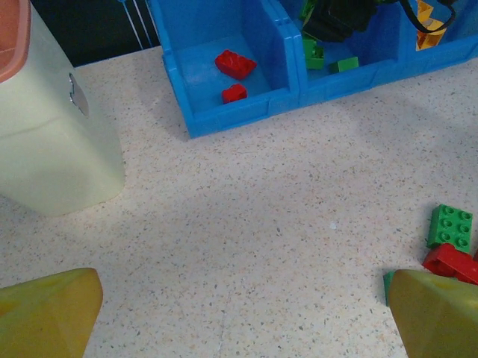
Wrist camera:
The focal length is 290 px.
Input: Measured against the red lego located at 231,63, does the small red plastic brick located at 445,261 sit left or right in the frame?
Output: right
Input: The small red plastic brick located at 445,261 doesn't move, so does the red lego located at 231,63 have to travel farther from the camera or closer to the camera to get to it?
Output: closer
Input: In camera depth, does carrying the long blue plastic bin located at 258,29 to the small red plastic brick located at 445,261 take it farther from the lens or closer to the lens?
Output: closer
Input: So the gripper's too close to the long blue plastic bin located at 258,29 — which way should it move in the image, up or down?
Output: down
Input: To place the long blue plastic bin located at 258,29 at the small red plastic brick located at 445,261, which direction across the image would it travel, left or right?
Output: right
